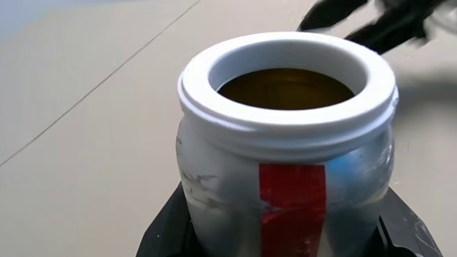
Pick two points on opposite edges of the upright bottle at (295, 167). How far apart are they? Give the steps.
Real size ≈ 5.0 cm
Edge pixels: (178, 163), (391, 171)
Size in pixels = √((391 - 178)² + (171 - 163)²) = 213 px
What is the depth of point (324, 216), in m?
0.067
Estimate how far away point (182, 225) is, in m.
0.086
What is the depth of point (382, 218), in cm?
8.4
